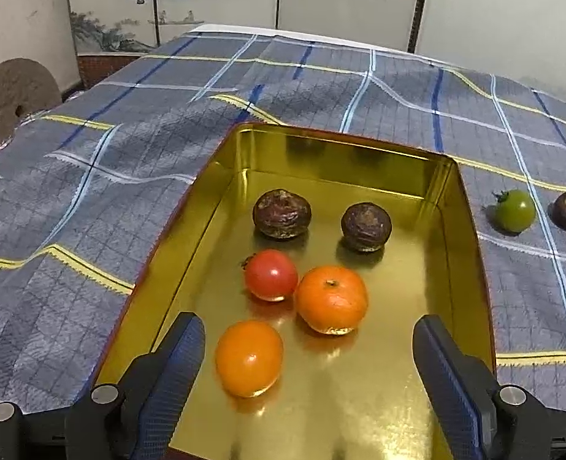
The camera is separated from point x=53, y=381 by 174 mm.
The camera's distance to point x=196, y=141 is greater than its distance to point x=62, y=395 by 167 mm.
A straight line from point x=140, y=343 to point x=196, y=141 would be 208 mm long.
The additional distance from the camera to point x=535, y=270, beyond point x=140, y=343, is 67 mm.
